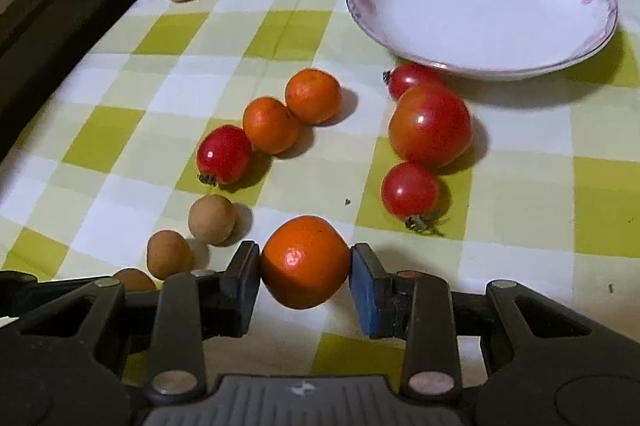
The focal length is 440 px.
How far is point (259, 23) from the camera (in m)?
0.337
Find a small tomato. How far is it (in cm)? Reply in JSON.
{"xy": [410, 190], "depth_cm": 20.1}
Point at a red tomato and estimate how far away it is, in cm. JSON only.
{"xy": [224, 154], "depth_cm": 23.6}
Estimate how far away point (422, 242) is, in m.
0.205
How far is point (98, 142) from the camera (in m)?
0.299
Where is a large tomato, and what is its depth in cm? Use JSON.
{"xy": [429, 126], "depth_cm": 20.3}
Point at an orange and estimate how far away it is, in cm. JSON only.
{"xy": [305, 261], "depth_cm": 13.3}
